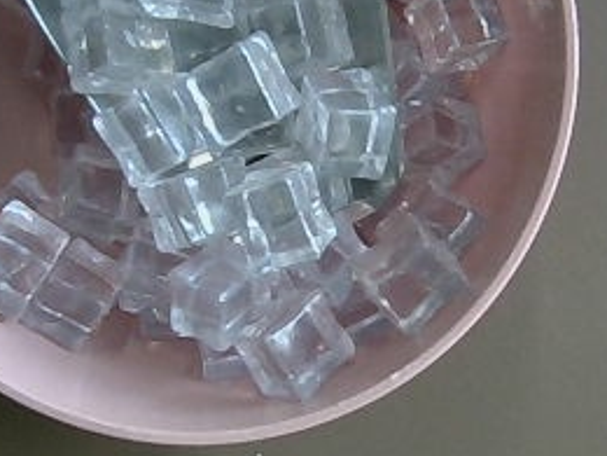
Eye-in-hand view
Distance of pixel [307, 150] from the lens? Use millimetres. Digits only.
295
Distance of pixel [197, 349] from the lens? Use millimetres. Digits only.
332
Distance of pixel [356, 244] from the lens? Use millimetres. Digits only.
309
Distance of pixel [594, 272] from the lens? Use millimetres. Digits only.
375
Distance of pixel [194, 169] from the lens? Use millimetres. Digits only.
295
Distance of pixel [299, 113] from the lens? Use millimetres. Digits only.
294
